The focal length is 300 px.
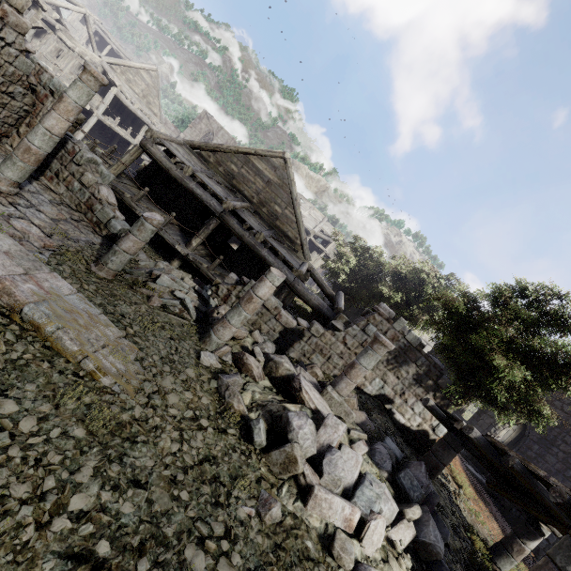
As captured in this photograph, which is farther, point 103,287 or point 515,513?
point 515,513

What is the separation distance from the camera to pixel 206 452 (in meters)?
5.11

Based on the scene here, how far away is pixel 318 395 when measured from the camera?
24.9ft

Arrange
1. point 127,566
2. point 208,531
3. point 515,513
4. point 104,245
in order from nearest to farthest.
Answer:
point 127,566
point 208,531
point 104,245
point 515,513

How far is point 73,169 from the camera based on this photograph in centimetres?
1030

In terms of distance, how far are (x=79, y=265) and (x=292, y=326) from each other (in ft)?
21.5

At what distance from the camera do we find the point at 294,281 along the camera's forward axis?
41.9 feet

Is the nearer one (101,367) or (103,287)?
(101,367)

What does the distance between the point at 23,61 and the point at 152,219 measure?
612cm

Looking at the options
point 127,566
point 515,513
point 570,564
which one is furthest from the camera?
point 515,513

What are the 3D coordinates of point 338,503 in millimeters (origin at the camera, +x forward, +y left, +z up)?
(5320, -934, -3821)

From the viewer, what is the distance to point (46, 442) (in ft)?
12.3

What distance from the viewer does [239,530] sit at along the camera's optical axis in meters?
4.31

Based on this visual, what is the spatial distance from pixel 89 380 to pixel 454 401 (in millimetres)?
11027

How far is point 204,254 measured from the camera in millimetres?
13908

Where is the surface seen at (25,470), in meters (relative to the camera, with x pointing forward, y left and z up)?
(3.38, 2.88, -2.05)

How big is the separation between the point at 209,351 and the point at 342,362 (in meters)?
5.15

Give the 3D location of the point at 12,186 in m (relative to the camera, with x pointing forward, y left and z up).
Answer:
(7.94, 7.21, 2.62)

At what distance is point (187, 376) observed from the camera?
642 cm

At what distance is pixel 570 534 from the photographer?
17.0ft

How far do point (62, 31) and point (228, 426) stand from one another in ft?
106

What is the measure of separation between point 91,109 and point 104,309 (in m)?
22.9
